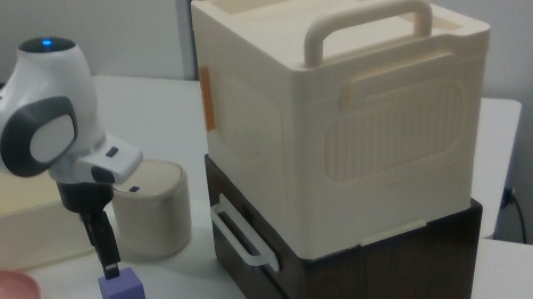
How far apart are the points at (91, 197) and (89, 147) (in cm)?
7.8
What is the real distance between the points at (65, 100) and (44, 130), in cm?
5.3
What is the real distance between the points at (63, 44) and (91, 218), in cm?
24.3
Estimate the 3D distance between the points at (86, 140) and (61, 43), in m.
0.12
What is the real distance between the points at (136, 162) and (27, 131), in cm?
17.2
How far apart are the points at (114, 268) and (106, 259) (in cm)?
3.6
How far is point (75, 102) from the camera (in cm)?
83.9
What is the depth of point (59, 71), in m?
0.81
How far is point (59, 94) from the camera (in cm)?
81.6
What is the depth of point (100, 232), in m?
0.93
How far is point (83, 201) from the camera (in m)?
0.93
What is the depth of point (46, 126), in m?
0.79
